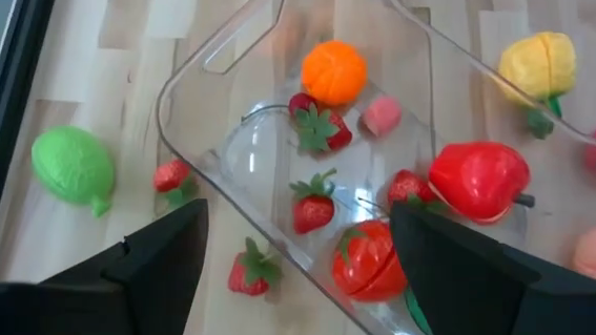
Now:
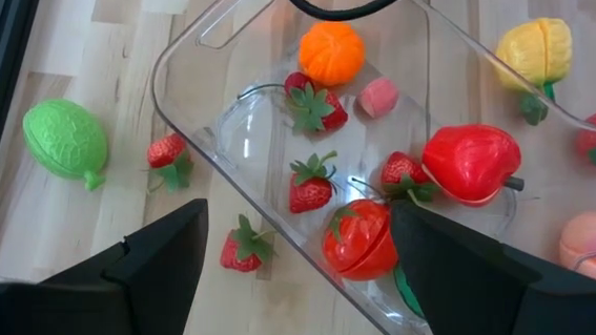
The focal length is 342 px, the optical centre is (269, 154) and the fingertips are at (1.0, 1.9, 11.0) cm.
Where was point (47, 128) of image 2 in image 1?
[55, 155]
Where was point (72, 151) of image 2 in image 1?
[79, 178]
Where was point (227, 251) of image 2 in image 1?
[235, 275]
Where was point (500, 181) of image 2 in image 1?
[510, 198]
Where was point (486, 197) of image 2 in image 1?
[496, 215]
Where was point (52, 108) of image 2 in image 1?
[59, 135]
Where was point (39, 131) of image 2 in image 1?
[47, 159]
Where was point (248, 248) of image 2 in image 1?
[256, 272]
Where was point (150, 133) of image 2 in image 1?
[156, 159]
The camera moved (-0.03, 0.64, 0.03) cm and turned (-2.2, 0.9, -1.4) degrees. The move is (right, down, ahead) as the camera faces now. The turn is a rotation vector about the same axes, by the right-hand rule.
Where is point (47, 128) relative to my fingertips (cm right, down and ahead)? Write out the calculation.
Match in image 1: (55, 155)
Lens distortion: small
Corrected for the turn = (55, 155) rotated by (2.2, -0.9, 1.4) degrees = (47, 136)
Parallax in y = 136 − 128 = 8 px, too small to triangulate
Depth by eye ≈ 24.2 cm
Right of the camera ≈ -15.9 cm
Down from the camera ≈ -1.9 cm
From the fingertips = (right, down, depth) − fingertips = (-15.9, -1.9, 24.2) − (1.0, 1.9, 11.0) = (-16.9, -3.8, 13.2) cm
Is that point where the fingertips would close? no
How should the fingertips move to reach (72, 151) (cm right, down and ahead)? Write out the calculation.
Match in image 1: (79, 178)
Lens distortion: small
Corrected for the turn = (79, 178) rotated by (2.2, -0.9, 1.4) degrees = (72, 160)
Parallax in y = 160 − 151 = 9 px, too small to triangulate
Depth by eye ≈ 24.2 cm
Right of the camera ≈ -14.2 cm
Down from the camera ≈ -0.2 cm
From the fingertips = (right, down, depth) − fingertips = (-14.2, -0.2, 24.2) − (1.0, 1.9, 11.0) = (-15.2, -2.1, 13.2) cm
Is that point where the fingertips would close? no
